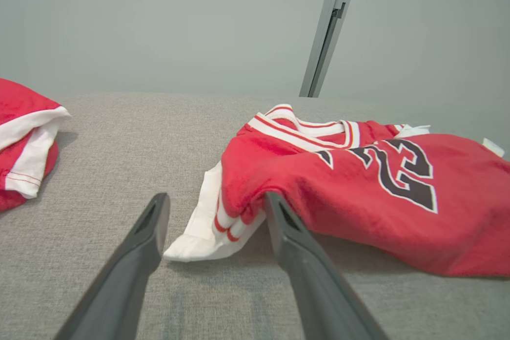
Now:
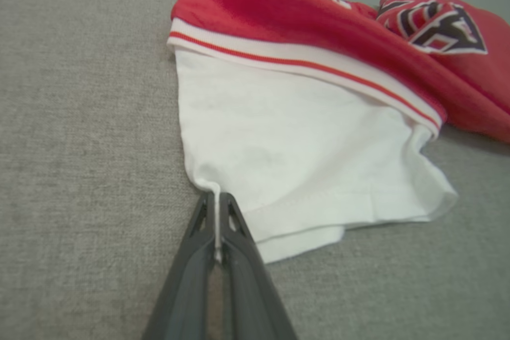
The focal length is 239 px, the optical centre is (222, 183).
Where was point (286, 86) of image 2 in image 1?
hidden
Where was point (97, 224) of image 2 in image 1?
[214, 301]
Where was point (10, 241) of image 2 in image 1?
[168, 312]
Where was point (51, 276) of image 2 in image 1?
[194, 334]
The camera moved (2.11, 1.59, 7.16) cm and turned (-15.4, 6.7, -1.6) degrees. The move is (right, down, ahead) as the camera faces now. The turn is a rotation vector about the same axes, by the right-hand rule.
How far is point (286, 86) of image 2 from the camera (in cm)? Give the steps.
In image 1: hidden, so can't triangulate
Depth by eye ≈ 13.2 cm
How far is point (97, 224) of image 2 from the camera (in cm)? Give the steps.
In image 1: (214, 301)
Lens distortion: small
Without the rotation = (214, 301) rotated by (15.4, -6.7, 1.6) degrees = (185, 229)
Disparity in x = 185 - 97 = 88 px
Pixels from centre = 185 - 222 = -37 px
Depth = (focal length · move right - pixels from centre · move ahead) / disparity = (239 · 2.11 - (-37) · 7.16) / 88 = (504.29 - (-264.92)) / 88 = 769.21 / 88 = 8.7 cm
